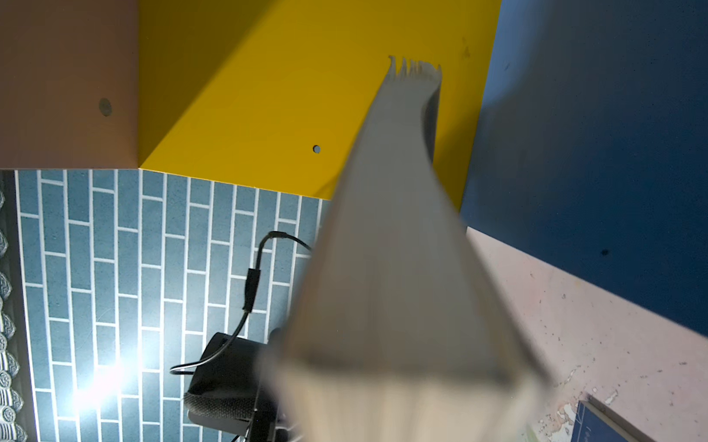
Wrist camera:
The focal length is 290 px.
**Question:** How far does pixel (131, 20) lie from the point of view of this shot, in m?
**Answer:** 0.221 m

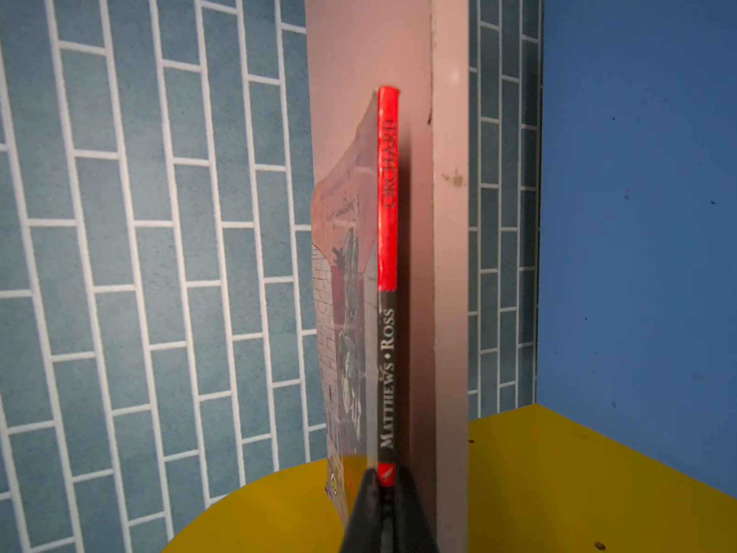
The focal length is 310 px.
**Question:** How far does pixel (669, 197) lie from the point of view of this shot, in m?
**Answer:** 0.241 m

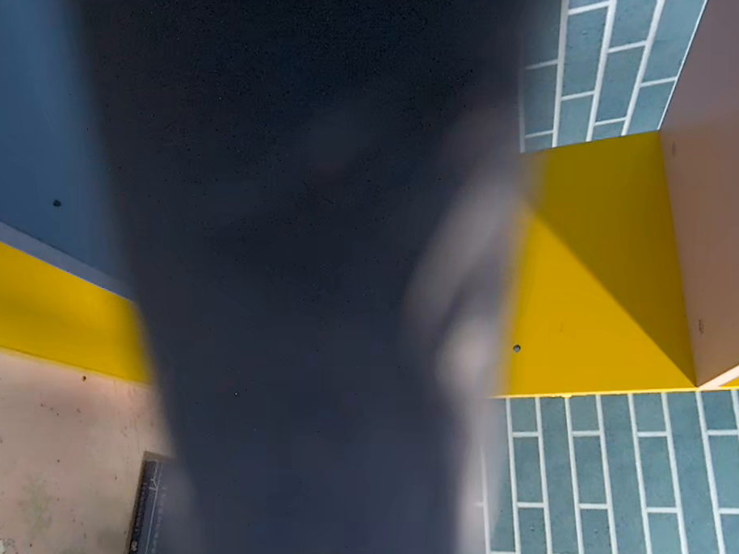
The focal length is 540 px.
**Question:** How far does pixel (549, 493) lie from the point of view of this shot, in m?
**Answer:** 0.738 m

